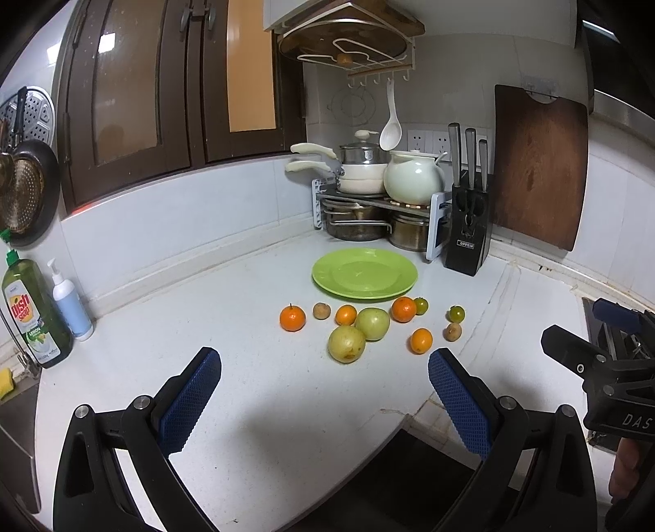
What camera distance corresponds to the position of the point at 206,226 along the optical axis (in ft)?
1.92

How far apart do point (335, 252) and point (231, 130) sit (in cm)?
46.2

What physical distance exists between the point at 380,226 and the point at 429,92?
0.45 meters

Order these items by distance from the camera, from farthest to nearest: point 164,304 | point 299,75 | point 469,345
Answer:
point 299,75
point 164,304
point 469,345

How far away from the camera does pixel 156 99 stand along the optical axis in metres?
0.41

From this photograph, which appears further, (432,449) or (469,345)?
(469,345)

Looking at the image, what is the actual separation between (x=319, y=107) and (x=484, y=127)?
19.92 inches

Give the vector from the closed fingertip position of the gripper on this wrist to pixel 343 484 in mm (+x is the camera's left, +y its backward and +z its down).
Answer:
(-19, -57, 171)

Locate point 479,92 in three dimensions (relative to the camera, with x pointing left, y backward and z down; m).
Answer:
(-0.410, -0.434, -0.490)

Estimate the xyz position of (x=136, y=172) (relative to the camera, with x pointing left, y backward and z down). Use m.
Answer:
(0.462, -0.451, -0.258)

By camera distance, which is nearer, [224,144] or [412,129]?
[224,144]

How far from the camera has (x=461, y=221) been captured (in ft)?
1.60

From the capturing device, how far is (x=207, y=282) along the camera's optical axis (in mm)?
542

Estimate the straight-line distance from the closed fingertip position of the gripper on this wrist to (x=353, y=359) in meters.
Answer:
0.20

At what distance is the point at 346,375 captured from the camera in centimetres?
30.7

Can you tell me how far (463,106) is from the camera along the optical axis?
0.49m

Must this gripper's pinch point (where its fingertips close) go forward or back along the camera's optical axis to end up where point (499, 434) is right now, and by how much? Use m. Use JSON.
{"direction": "back", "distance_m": 0.081}

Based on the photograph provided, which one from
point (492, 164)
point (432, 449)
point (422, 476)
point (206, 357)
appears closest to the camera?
point (206, 357)

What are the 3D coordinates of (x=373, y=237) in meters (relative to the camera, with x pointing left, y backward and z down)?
(-0.143, -0.718, -0.116)

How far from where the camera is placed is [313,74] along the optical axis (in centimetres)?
62.3

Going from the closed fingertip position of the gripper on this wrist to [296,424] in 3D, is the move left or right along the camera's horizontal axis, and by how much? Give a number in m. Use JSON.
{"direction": "left", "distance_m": 0.031}

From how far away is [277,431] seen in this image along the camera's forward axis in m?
0.24

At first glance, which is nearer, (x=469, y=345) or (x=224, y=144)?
(x=469, y=345)

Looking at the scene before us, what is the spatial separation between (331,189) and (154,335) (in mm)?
632

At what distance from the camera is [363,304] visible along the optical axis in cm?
44.6

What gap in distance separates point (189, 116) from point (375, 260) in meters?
0.61

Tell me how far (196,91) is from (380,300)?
69.3 cm
